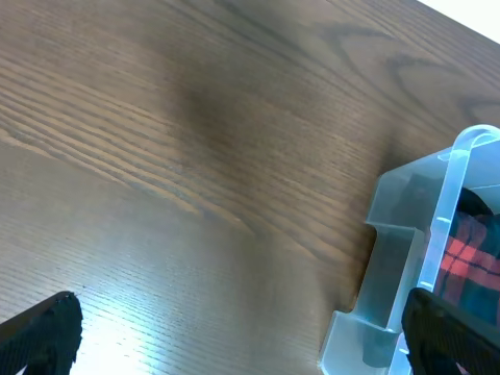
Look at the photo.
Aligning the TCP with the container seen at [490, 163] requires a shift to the right.
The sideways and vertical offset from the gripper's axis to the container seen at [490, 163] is 230 mm to the right and 40 mm down.
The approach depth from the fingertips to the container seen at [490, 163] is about 210 mm.
